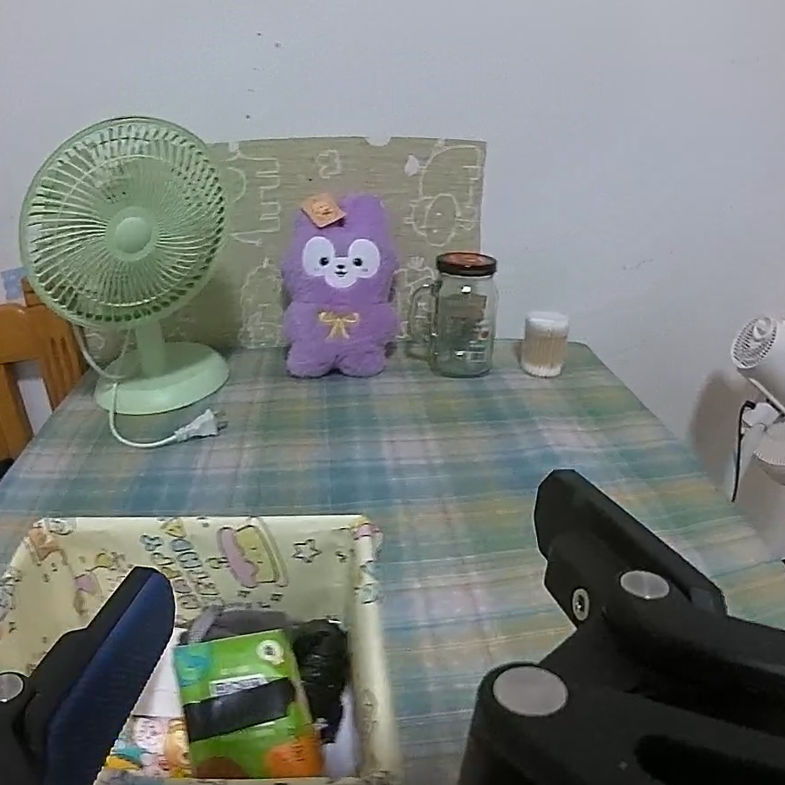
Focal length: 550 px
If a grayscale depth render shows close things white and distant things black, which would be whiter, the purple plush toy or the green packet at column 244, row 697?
the green packet
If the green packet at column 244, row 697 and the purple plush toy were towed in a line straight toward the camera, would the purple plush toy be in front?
no
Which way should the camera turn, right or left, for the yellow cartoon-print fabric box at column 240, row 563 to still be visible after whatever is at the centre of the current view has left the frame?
left
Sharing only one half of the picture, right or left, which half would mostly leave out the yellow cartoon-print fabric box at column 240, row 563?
right
